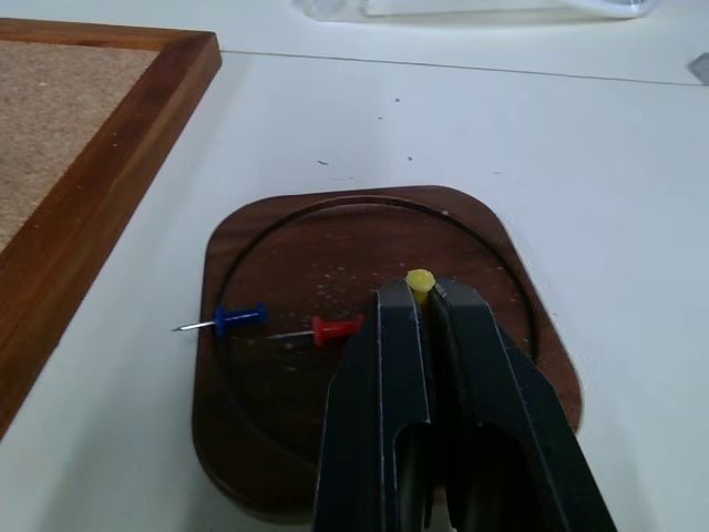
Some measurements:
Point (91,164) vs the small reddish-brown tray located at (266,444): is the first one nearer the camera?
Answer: No
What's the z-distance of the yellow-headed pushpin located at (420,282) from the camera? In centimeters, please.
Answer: In this image, the depth of the yellow-headed pushpin located at (420,282) is roughly 9.7 cm.
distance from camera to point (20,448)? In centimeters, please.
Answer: Measured from the camera, point (20,448) is 10.0 cm away.
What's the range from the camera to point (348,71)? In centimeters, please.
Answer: The camera is separated from point (348,71) by 22.7 cm.
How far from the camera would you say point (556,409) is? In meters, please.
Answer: The range from the camera to point (556,409) is 0.061 m.
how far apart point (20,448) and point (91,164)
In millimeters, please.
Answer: From point (20,448) to point (91,164) it is 99 mm.
